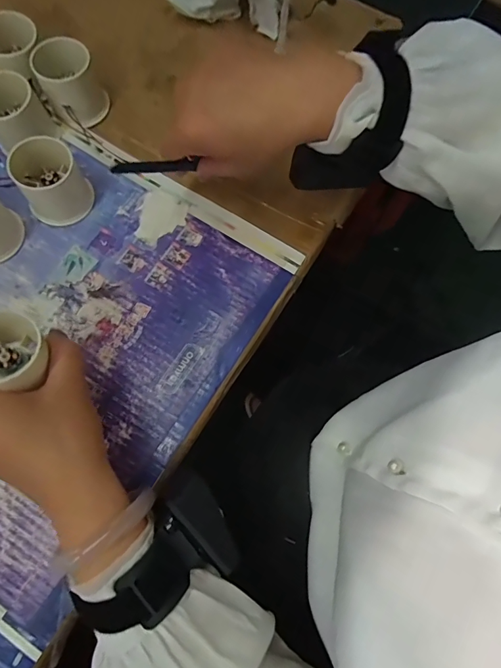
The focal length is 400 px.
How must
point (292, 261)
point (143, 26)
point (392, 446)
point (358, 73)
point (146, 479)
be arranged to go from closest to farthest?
point (358, 73)
point (392, 446)
point (146, 479)
point (292, 261)
point (143, 26)

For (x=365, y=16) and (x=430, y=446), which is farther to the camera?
(x=365, y=16)

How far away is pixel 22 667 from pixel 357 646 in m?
0.234

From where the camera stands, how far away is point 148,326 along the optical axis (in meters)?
0.340

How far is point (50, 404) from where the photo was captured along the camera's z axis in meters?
0.245

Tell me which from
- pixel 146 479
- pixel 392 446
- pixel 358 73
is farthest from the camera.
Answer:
pixel 146 479

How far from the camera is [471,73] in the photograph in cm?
25.2

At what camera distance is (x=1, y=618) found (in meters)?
0.279

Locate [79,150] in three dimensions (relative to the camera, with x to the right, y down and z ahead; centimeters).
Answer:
(-16.4, -17.6, 38.5)

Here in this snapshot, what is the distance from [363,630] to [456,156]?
0.283m

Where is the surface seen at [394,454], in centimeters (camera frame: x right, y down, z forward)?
(9.4, 7.9, 26.3)

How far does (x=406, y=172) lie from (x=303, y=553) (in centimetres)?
30.3

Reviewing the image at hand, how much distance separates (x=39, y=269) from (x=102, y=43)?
10.20 inches

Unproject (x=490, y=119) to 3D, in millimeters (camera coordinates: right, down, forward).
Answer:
(155, -138, 258)

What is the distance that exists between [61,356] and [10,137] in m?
0.230

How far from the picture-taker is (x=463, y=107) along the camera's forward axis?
0.254 metres

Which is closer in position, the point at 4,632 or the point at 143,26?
the point at 4,632

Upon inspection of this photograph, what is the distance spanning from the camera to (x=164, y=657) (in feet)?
0.744

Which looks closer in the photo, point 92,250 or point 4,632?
point 4,632

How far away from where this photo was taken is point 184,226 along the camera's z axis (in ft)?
1.200

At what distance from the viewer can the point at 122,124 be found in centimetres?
39.5

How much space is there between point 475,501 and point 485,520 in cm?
1.2

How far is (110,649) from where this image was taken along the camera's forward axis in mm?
232
